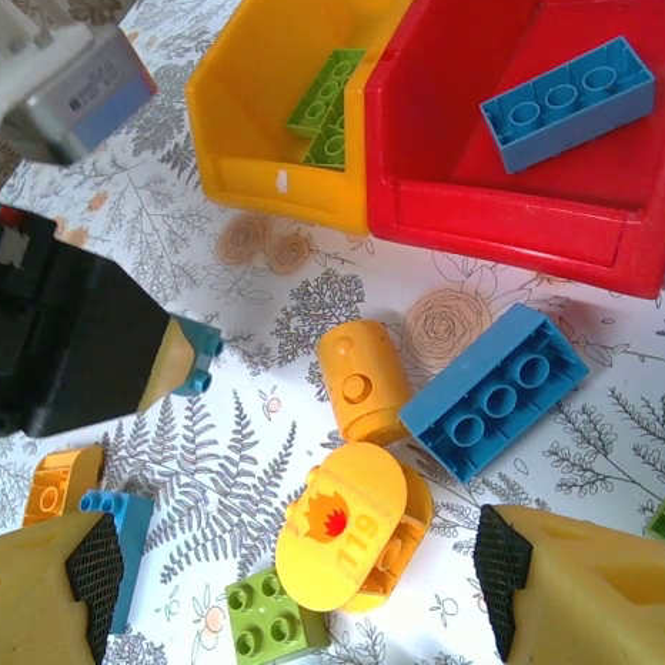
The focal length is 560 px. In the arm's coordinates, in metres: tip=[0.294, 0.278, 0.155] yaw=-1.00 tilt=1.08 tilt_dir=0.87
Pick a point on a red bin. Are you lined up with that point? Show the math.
Red bin: at (501, 216)
Where the gripper would land if lowered vertically: (491, 603)
Offset right in the image ≈ 0.040 m
Offset up in the image ≈ 0.130 m
Image right, in the arm's axes = (cos(yaw), sin(yaw)) = (cos(-1.00), sin(-1.00)) = (0.540, -0.841)
Image up, in the arm's axes = (-sin(yaw), cos(yaw)) = (0.841, 0.540)
Move = offset right * image right + offset up * image up = 0.040 * (0.540, -0.841) + 0.130 * (0.841, 0.540) = (0.131, 0.037) m
New position = tip + move = (0.294, 0.278) + (0.131, 0.037) = (0.425, 0.315) m
Length of the move = sqrt(0.131^2 + 0.037^2) = 0.136 m
Lined up (within 0.02 m)? 0.136 >= 0.02, so no
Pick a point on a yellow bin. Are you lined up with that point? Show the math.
Yellow bin: at (273, 166)
Where the gripper would land if lowered vertically: (491, 603)
Offset right in the image ≈ -0.058 m
Offset up in the image ≈ 0.205 m
Image right, in the arm's axes = (cos(yaw), sin(yaw)) = (cos(-1.00), sin(-1.00)) = (0.540, -0.841)
Image up, in the arm's axes = (-sin(yaw), cos(yaw)) = (0.841, 0.540)
Move = offset right * image right + offset up * image up = -0.058 * (0.540, -0.841) + 0.205 * (0.841, 0.540) = (0.141, 0.159) m
New position = tip + move = (0.294, 0.278) + (0.141, 0.159) = (0.435, 0.437) m
Length of the move = sqrt(0.141^2 + 0.159^2) = 0.213 m
Lined up (within 0.02 m)? 0.213 >= 0.02, so no
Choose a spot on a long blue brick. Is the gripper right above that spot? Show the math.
Long blue brick: at (565, 102)
Where the gripper would land if lowered vertically: (491, 603)
Offset right in the image ≈ 0.079 m
Offset up in the image ≈ 0.197 m
Image right, in the arm's axes = (cos(yaw), sin(yaw)) = (cos(-1.00), sin(-1.00)) = (0.540, -0.841)
Image up, in the arm's axes = (-sin(yaw), cos(yaw)) = (0.841, 0.540)
Move = offset right * image right + offset up * image up = 0.079 * (0.540, -0.841) + 0.197 * (0.841, 0.540) = (0.208, 0.040) m
New position = tip + move = (0.294, 0.278) + (0.208, 0.040) = (0.502, 0.318) m
Length of the move = sqrt(0.208^2 + 0.040^2) = 0.212 m
Lined up (within 0.02 m)? 0.212 >= 0.02, so no
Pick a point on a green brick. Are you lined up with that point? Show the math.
Green brick: at (323, 94)
Where the gripper would land if lowered vertically: (491, 603)
Offset right in the image ≈ -0.039 m
Offset up in the image ≈ 0.285 m
Image right, in the arm's axes = (cos(yaw), sin(yaw)) = (cos(-1.00), sin(-1.00)) = (0.540, -0.841)
Image up, in the arm's axes = (-sin(yaw), cos(yaw)) = (0.841, 0.540)
Move = offset right * image right + offset up * image up = -0.039 * (0.540, -0.841) + 0.285 * (0.841, 0.540) = (0.219, 0.187) m
New position = tip + move = (0.294, 0.278) + (0.219, 0.187) = (0.513, 0.465) m
Length of the move = sqrt(0.219^2 + 0.187^2) = 0.288 m
Lined up (within 0.02 m)? 0.288 >= 0.02, so no
